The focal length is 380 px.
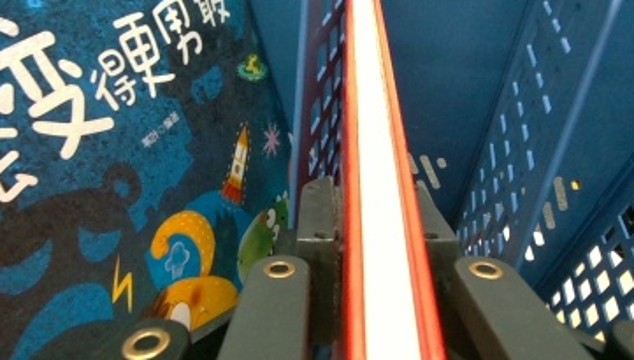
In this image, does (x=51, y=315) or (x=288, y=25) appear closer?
(x=51, y=315)

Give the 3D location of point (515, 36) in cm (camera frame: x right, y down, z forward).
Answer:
(9.6, -7.0, 18.3)

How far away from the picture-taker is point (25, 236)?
11.1cm

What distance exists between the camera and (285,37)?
0.218 meters

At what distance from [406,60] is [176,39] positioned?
0.382 feet

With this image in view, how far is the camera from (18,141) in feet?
0.354

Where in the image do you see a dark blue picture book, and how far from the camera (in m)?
(104, 150), 0.133 m

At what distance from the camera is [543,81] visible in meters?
0.139

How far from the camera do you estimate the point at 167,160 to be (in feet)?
0.526

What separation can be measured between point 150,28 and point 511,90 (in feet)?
0.531

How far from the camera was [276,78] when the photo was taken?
236mm

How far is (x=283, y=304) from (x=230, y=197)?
148 mm

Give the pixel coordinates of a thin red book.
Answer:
(380, 192)

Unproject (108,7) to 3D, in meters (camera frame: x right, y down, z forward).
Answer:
(-0.071, -0.059, 0.131)

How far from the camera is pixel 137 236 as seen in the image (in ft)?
0.486

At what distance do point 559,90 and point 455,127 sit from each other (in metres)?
0.103

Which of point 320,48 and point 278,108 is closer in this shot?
point 320,48

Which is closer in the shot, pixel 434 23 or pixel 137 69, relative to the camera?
pixel 137 69

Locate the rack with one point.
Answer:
(569, 150)

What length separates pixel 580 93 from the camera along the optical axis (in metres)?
0.105
